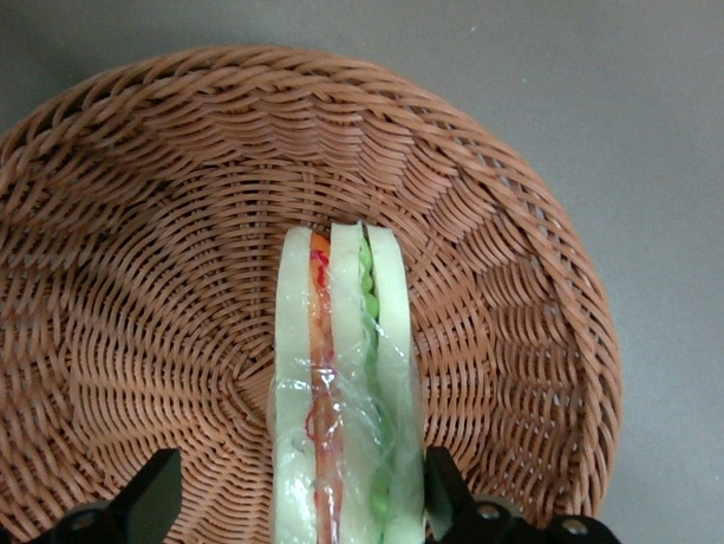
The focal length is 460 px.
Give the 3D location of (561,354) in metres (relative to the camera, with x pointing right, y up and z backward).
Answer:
(0.083, -0.034, -0.188)

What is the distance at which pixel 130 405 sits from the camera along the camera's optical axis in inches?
8.83

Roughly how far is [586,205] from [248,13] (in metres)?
0.182

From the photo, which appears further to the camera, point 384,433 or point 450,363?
point 450,363

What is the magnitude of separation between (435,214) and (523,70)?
81 millimetres

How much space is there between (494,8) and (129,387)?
0.246 meters

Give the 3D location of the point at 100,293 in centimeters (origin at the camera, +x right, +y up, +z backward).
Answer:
(-12.2, -1.0, -21.4)

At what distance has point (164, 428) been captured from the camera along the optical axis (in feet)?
0.745

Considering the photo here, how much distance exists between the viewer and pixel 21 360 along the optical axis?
0.211m

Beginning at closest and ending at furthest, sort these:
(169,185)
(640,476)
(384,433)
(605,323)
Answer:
(384,433) < (605,323) < (169,185) < (640,476)

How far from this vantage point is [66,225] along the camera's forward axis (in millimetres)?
199

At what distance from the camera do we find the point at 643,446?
0.801 feet

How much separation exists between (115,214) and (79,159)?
1.27 inches

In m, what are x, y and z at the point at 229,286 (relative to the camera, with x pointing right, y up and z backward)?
(-0.062, -0.007, -0.216)

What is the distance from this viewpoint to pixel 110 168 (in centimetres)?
18.8

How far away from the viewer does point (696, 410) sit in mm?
240

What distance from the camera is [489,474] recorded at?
8.78 inches

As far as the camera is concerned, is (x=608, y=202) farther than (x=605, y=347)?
Yes

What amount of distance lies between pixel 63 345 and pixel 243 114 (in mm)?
146

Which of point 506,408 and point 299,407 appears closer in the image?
point 299,407

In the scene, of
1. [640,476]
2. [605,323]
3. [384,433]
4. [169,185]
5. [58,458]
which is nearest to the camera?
[384,433]

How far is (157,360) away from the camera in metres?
0.220

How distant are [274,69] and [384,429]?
5.15 inches
